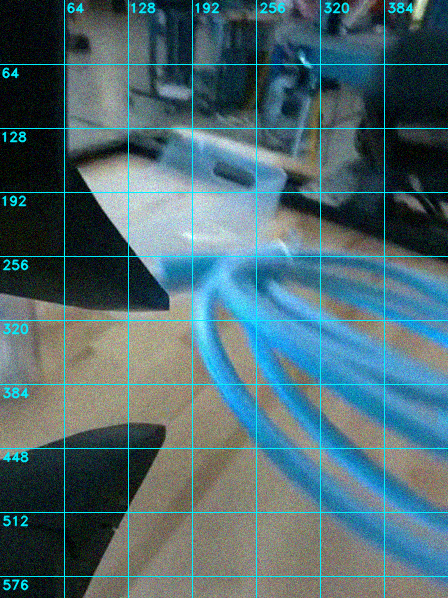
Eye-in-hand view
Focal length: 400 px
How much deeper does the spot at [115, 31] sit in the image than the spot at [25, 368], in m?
4.20 meters
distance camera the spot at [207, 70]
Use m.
3.96 meters
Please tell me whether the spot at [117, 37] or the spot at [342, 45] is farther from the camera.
The spot at [117, 37]
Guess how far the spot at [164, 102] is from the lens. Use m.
3.99 meters
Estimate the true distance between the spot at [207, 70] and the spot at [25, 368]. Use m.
4.30 meters
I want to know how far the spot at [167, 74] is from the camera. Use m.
3.96 meters
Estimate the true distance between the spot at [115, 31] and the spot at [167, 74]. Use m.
1.06 meters
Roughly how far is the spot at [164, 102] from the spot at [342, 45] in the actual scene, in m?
3.60 meters
